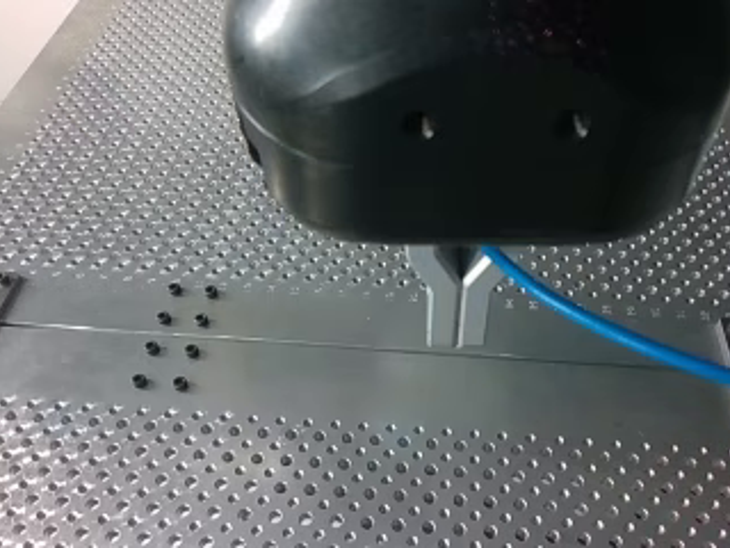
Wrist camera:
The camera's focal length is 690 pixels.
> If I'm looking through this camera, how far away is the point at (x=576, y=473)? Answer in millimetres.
466 mm.
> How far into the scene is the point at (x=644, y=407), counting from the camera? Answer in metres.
0.50 m.
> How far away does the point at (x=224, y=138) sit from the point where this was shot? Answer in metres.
0.72 m.
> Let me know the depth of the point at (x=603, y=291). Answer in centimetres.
57 cm.
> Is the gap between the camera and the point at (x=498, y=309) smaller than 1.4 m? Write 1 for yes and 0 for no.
1
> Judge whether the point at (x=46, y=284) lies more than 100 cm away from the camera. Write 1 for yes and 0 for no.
0
